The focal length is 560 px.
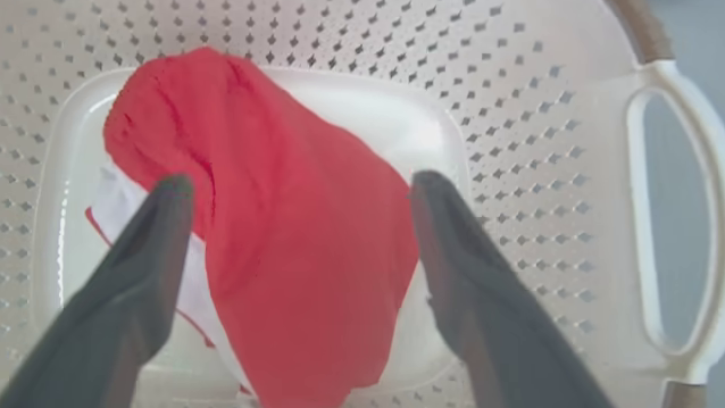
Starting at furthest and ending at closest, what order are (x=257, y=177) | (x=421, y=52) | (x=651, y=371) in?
(x=421, y=52), (x=257, y=177), (x=651, y=371)

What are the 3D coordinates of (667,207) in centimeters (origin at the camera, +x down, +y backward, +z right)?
(0.2, -38.9, 20.1)

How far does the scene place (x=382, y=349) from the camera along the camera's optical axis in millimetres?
269

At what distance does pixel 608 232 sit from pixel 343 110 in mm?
168

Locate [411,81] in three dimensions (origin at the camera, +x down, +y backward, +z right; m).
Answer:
(-0.073, -0.333, 0.029)

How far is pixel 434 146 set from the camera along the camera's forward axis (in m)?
0.35

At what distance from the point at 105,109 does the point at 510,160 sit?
0.23 meters

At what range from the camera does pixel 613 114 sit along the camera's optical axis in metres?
0.24

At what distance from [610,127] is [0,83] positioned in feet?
0.91

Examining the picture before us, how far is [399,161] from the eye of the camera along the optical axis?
1.164 ft

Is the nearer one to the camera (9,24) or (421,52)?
(9,24)

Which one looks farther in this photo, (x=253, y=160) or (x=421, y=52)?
(x=421, y=52)

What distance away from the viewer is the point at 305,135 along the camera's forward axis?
0.28 metres

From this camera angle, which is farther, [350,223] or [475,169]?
[475,169]

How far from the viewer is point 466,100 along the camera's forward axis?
32.4cm

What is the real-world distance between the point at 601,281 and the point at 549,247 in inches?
1.39

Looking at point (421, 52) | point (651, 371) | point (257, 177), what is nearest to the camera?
point (651, 371)

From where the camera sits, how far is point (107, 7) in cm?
25.5

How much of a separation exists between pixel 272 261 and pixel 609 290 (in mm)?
141

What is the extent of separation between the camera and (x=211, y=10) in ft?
0.89

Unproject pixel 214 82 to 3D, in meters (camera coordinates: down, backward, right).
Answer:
(-0.061, -0.275, -0.075)

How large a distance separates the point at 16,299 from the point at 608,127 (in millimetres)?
301

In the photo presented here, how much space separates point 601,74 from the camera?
24.3cm
